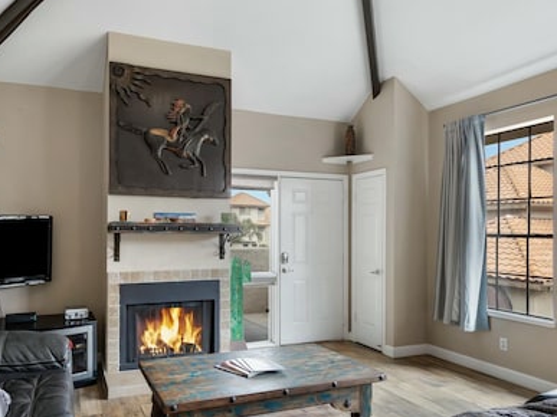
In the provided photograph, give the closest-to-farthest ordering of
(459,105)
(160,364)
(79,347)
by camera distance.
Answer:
1. (160,364)
2. (79,347)
3. (459,105)

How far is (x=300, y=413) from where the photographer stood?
2.60m

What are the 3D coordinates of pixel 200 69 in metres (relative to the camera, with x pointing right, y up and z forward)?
(-0.72, 1.25, 3.71)

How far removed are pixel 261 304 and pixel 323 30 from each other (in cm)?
296

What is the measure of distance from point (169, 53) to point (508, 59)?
2878mm

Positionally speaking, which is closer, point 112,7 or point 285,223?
point 112,7

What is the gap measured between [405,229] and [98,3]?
3.55 meters

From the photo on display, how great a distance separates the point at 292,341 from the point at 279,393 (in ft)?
8.99

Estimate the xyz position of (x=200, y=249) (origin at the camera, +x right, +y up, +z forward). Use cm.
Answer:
(-71, -37, 359)

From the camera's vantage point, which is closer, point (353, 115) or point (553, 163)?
point (553, 163)

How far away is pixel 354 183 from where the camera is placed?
509cm

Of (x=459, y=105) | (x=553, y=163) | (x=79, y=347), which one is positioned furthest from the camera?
(x=459, y=105)

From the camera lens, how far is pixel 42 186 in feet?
11.4

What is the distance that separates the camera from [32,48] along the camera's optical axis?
3.23 m

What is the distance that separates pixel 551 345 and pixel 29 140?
188 inches

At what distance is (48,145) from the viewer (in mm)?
3543

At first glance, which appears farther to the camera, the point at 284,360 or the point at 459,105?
the point at 459,105

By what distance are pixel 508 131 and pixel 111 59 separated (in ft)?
11.9

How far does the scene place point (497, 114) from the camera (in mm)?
4150

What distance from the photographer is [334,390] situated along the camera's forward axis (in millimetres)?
2222

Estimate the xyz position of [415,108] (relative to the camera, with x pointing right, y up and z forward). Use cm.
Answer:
(139, 104, 470)

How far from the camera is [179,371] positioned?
7.13 feet

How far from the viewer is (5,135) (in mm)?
3357
